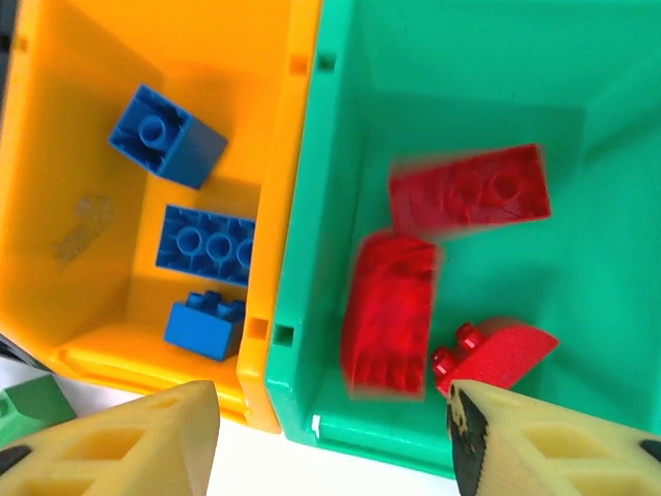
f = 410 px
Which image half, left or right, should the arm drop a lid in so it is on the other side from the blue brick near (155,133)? Right.
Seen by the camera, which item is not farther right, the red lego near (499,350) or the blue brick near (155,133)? The blue brick.
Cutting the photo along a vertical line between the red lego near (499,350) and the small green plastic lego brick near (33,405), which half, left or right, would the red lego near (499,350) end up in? Right.
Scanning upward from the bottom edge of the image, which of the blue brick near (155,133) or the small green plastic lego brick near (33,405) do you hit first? The small green plastic lego brick.
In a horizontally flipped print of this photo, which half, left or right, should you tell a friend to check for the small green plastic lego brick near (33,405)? Right.
